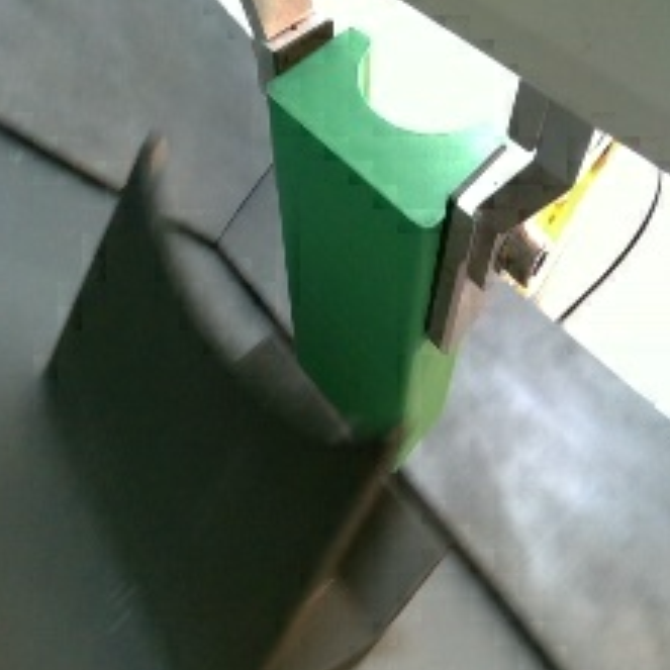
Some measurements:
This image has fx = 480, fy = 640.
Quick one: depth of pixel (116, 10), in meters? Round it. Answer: 0.39 m
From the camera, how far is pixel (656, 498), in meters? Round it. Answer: 0.33 m
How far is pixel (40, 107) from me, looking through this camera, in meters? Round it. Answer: 0.33 m
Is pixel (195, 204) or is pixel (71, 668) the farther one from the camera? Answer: pixel (195, 204)
